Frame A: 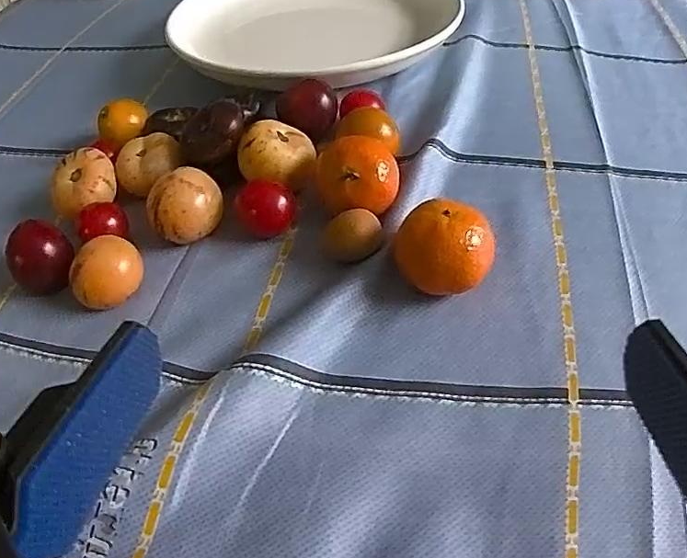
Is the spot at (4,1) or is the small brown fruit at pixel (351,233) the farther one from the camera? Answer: the spot at (4,1)
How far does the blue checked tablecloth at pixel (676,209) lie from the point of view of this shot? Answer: approximately 30.3 cm
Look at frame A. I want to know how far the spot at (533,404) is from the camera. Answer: approximately 23.6 cm
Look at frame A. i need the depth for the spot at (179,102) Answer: approximately 42.2 cm
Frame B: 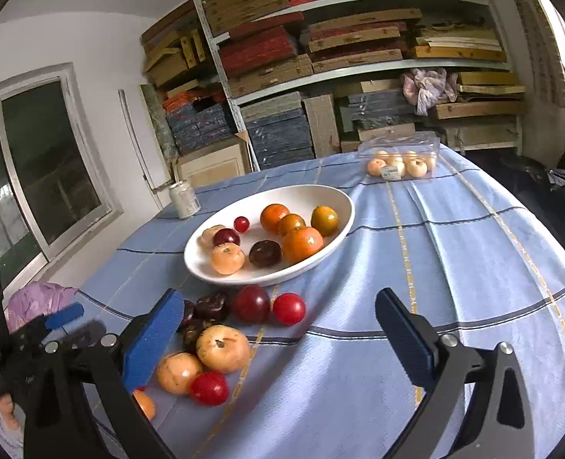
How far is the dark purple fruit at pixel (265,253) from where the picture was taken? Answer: approximately 29.2 cm
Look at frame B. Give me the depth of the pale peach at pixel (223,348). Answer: approximately 17.7 cm
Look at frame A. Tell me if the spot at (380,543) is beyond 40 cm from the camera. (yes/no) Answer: no
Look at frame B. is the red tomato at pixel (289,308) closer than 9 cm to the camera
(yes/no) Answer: no
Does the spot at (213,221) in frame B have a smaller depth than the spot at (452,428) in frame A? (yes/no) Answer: no
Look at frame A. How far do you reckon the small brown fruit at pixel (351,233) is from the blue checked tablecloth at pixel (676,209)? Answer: approximately 20.0 cm
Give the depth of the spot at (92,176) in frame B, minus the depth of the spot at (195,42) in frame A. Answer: 69.1 cm
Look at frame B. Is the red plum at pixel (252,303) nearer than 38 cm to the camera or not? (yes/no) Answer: yes
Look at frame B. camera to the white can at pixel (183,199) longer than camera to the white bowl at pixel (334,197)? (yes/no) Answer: yes
